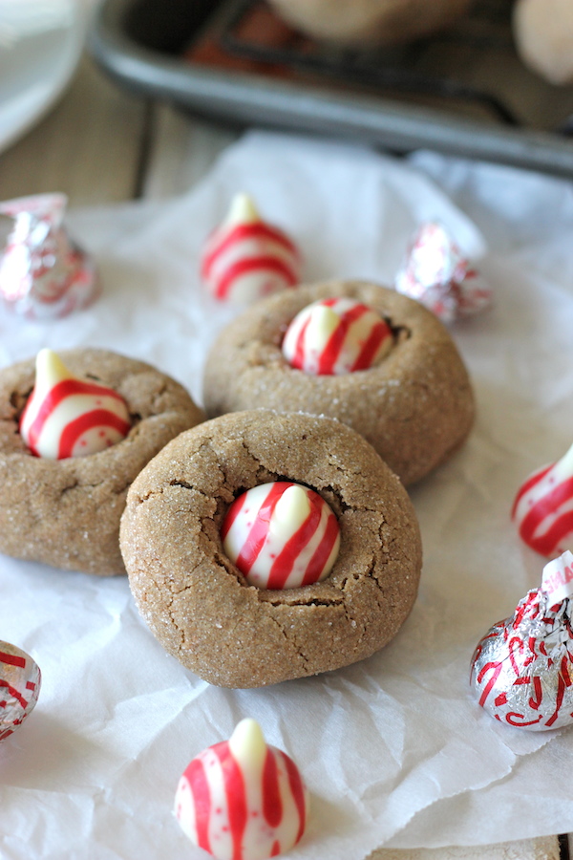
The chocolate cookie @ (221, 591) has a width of five centimetres.
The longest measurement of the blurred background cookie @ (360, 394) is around five centimetres.
